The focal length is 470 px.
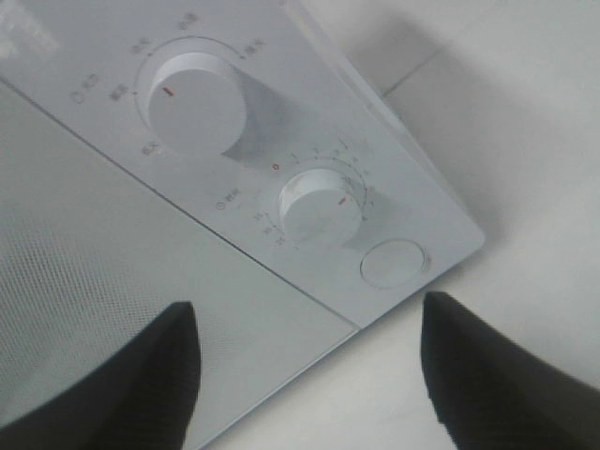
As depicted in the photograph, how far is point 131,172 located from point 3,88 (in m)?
0.056

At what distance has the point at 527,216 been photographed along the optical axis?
0.906 feet

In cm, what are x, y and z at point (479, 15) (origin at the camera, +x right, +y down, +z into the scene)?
(18.1, -19.5, 47.8)

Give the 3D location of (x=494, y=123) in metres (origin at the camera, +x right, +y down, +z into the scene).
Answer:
(0.144, -0.063, 0.350)

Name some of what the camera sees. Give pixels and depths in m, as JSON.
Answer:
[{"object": "round button", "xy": [392, 263], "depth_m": 0.250}]

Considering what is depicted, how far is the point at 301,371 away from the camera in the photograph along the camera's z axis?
29.4 centimetres

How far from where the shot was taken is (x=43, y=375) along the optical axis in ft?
0.869

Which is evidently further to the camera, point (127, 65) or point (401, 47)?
point (401, 47)

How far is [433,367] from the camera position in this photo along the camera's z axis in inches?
4.36

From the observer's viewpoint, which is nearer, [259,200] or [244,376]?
[259,200]

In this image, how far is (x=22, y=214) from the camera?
210 millimetres

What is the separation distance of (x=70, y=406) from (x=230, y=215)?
154 millimetres

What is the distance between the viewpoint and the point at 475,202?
1.011ft

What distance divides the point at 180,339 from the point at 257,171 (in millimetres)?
108

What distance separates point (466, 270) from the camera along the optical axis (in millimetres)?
278

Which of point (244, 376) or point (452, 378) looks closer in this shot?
point (452, 378)

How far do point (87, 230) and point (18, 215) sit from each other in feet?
0.094

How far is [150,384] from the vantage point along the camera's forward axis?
0.322ft
